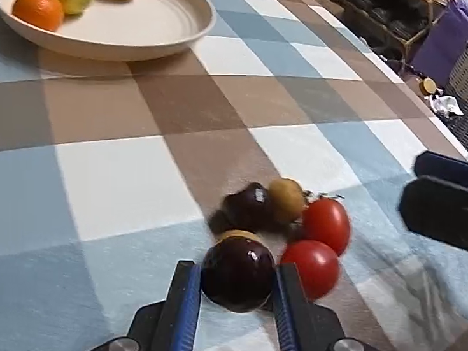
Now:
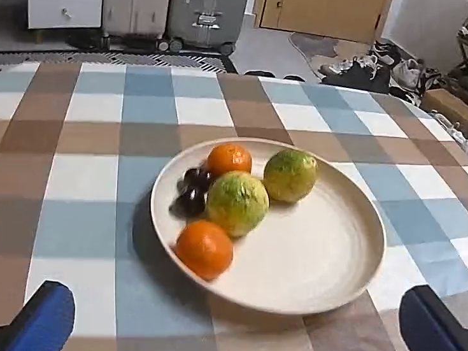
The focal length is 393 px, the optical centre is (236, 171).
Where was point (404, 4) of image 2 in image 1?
out of view
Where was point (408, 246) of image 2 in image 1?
[244, 39]
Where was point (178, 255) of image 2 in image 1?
[13, 12]
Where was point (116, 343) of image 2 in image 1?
out of view
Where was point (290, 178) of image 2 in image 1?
out of view
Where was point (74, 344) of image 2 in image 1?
out of view
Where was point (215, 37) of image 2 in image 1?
out of view
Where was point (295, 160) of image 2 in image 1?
out of view
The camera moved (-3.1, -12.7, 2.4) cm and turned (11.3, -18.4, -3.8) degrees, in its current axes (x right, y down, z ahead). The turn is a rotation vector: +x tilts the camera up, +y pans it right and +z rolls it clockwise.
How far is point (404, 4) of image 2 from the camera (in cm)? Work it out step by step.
In image 1: out of view, so can't triangulate
Estimated depth ≈ 247.7 cm
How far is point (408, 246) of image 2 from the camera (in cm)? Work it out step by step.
In image 1: (244, 39)
Lens distortion: too large to triangulate
Estimated depth ≈ 35.3 cm
